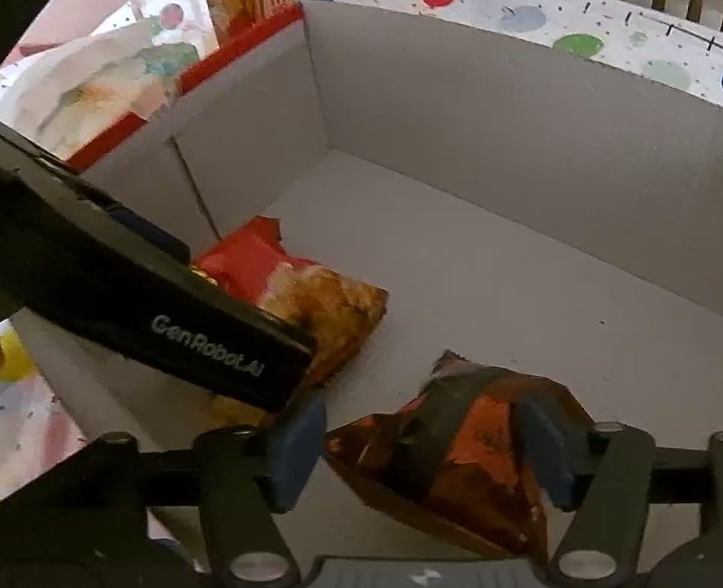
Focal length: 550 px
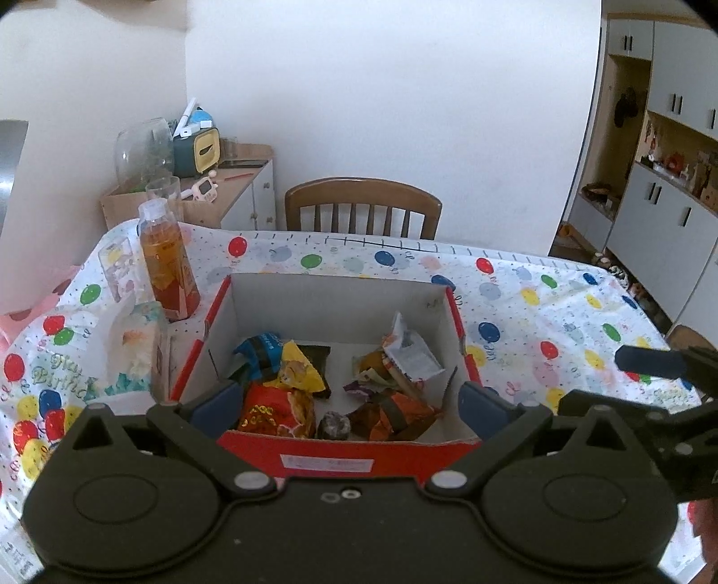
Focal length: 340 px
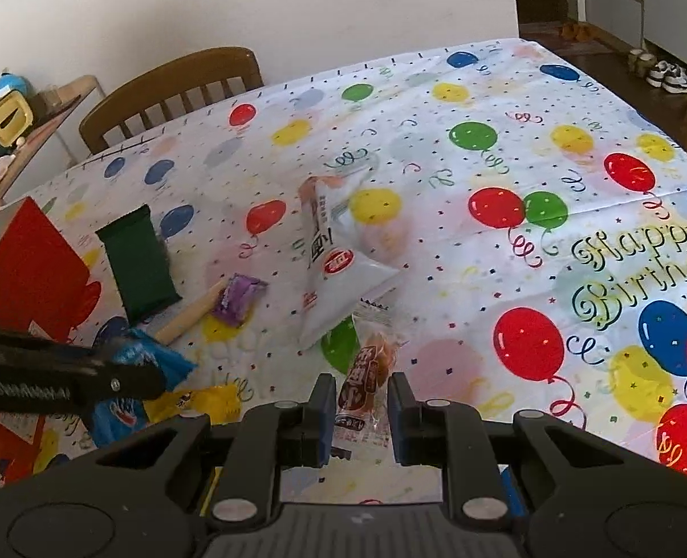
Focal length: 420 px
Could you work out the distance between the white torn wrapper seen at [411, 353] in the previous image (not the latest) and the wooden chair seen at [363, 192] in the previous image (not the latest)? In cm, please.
Straight line: 63.9 centimeters.
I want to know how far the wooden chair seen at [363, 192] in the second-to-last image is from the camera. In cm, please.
Roughly 90.6 centimeters from the viewpoint.
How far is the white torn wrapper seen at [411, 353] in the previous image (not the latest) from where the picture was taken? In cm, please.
It's roughly 38.8 centimeters from the lens.
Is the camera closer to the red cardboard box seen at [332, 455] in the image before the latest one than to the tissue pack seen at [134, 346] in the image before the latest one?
Yes
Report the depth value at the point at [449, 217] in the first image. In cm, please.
Somewhere near 29.4 centimeters.
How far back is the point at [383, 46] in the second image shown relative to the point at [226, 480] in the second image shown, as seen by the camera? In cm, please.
The point at [383, 46] in the second image shown sits 82.8 centimeters further back.
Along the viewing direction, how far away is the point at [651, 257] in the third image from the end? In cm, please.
Maybe 23.3 centimeters.
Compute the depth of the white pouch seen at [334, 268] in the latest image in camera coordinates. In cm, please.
Around 23.9 centimeters.
